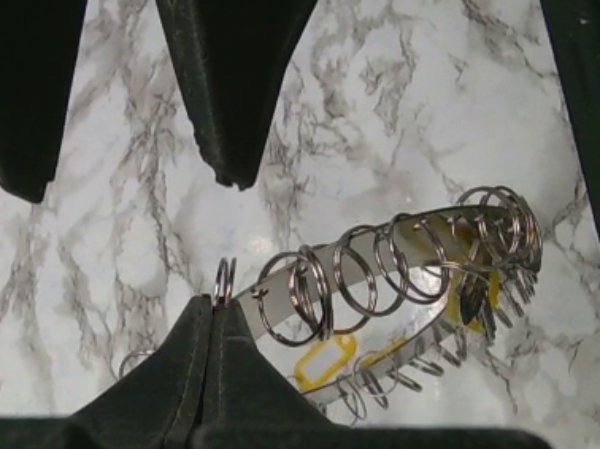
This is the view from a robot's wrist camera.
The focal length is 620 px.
The depth at the spot at pixel (x=361, y=54) is 49.8 cm.
The range from the camera to the spot at pixel (x=234, y=35) is 11.8 cm.
The range from the camera to the spot at pixel (x=121, y=410) is 7.9 cm.
The camera sees the spot at pixel (x=376, y=416) at a depth of 39.1 cm.
The depth of the spot at pixel (x=126, y=111) is 58.3 cm.
The difference in camera distance, the spot at pixel (x=53, y=237) minus the spot at pixel (x=272, y=61), is 42.9 cm.
As the crow flies, the spot at pixel (x=53, y=237) to the spot at pixel (x=234, y=35) is 49.5 cm.
